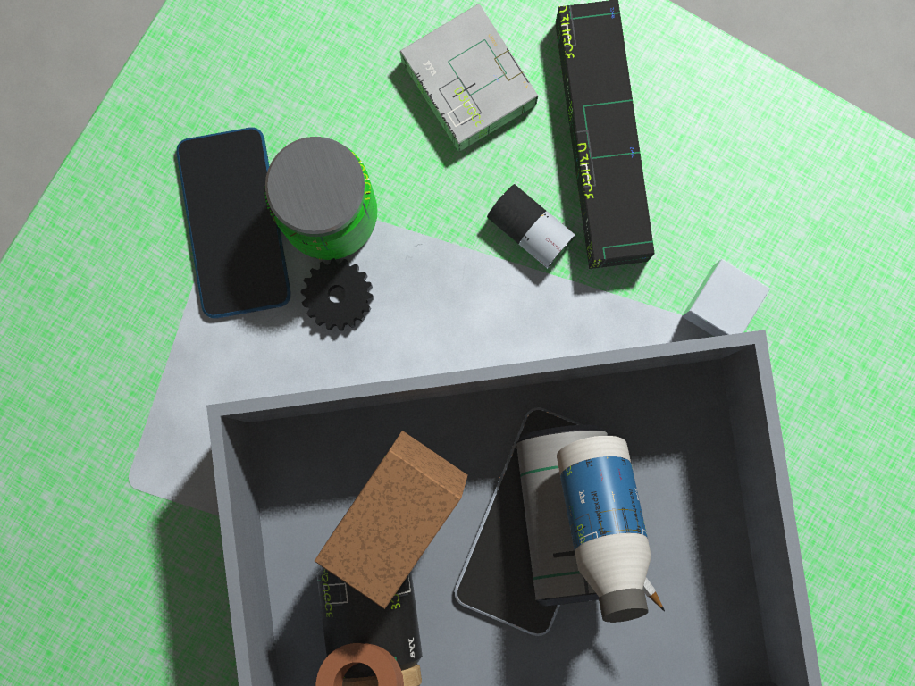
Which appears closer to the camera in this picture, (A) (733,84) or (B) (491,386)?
(B) (491,386)

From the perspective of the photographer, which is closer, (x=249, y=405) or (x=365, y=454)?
(x=249, y=405)

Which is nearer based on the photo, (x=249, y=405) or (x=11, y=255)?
(x=249, y=405)

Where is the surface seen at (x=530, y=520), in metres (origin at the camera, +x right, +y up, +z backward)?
(0.052, -0.126, -0.927)

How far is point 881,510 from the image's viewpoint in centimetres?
98.9

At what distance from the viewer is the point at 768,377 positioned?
0.879 m

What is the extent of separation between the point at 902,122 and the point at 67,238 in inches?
52.94

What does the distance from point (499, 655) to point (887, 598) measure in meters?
0.295

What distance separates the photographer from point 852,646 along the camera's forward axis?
3.214ft

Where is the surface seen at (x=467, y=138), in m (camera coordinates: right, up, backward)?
(0.008, 0.155, -0.994)

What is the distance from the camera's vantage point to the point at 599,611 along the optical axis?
980 mm

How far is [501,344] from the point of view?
1.003m

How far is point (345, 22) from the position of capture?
1029mm

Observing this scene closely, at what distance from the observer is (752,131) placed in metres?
1.019

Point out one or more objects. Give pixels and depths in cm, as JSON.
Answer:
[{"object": "jar", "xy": [321, 197], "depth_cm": 91.2}, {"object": "bottle", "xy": [607, 523], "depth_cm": 84.4}]

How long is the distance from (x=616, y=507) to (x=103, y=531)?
1.309ft

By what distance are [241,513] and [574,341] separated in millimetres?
283

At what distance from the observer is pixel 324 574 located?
928 mm
